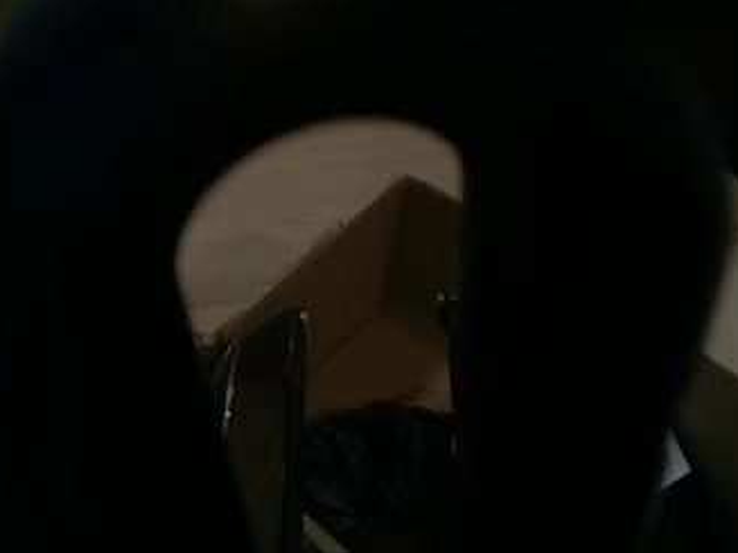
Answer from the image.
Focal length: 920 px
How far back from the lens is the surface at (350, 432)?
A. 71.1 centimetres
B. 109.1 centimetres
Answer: A
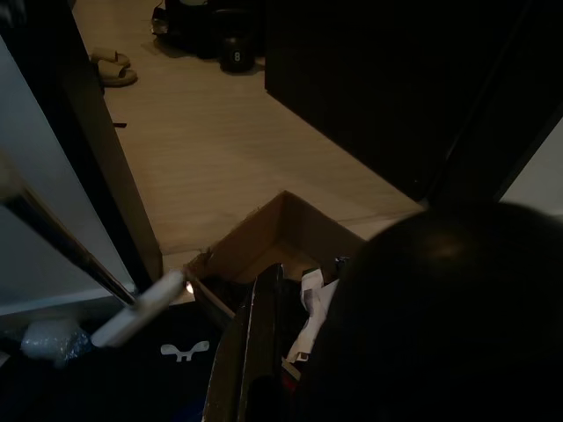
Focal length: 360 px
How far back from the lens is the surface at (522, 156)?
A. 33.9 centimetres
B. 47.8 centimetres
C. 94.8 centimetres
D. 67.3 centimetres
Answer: D
